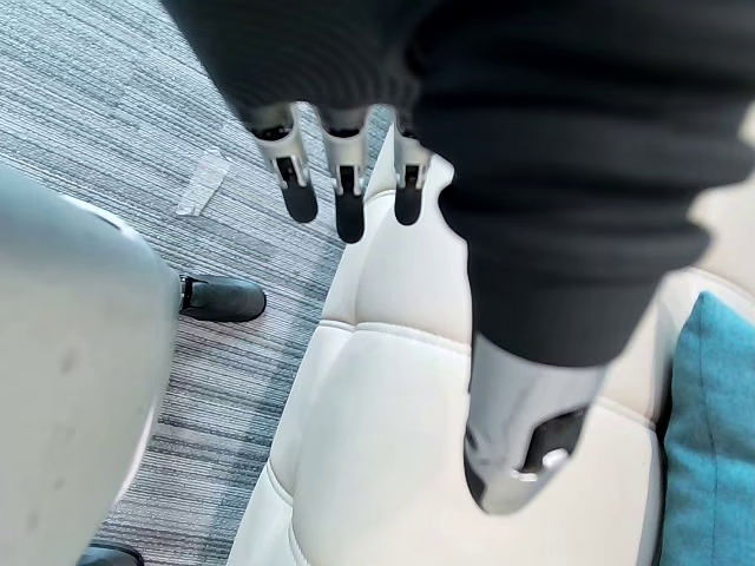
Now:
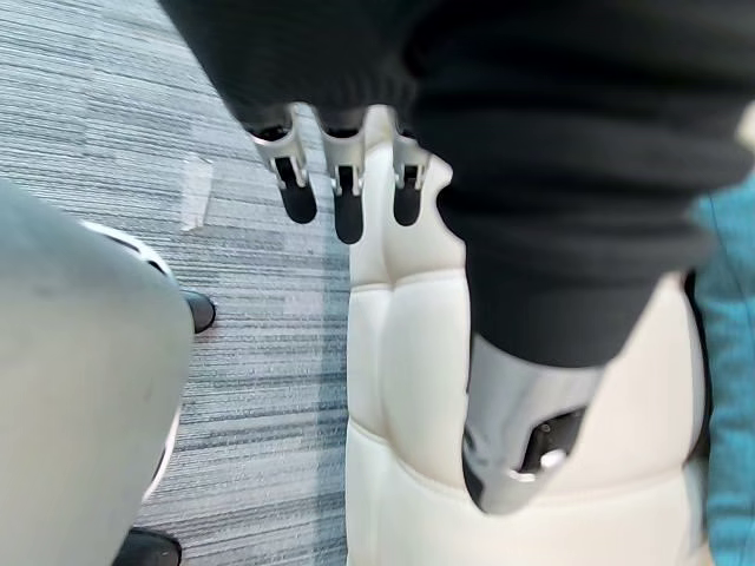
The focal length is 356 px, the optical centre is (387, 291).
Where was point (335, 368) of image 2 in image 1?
[278, 399]
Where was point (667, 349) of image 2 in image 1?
[624, 491]
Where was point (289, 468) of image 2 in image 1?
[189, 496]
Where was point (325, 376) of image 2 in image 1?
[264, 405]
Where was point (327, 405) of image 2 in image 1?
[256, 437]
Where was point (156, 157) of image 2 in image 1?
[179, 140]
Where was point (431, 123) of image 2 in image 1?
on the gripper
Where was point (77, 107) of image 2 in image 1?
[122, 73]
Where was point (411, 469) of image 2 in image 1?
[299, 543]
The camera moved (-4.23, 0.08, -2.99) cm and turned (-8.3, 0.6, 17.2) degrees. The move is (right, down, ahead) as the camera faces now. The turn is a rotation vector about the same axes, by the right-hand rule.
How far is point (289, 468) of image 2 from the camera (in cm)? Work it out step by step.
Same point in image 1: (189, 496)
Lens distortion: small
Without the rotation = (189, 496) rotated by (8.3, -0.6, -17.2) degrees = (257, 478)
Disparity in x = 257 − 289 = -32 px
Pixels from centre = 257 − 387 = -130 px
Depth = (focal length × move right − pixels from centre × move ahead) / disparity = (356 × (-4.23) − (-130) × (-2.99)) / (-32) = (-1505.88 − 388.7) / (-32) = -1894.58 / (-32) = 59.2 cm
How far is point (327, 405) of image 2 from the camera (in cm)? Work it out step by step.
Same point in image 1: (256, 437)
Lens distortion: small
Without the rotation = (256, 437) rotated by (8.3, -0.6, -17.2) degrees = (298, 411)
Disparity in x = 298 − 327 = -29 px
Pixels from centre = 298 − 387 = -89 px
Depth = (focal length × move right − pixels from centre × move ahead) / disparity = (356 × (-4.23) − (-89) × (-2.99)) / (-29) = (-1505.88 − 266.11) / (-29) = -1771.99 / (-29) = 61.1 cm
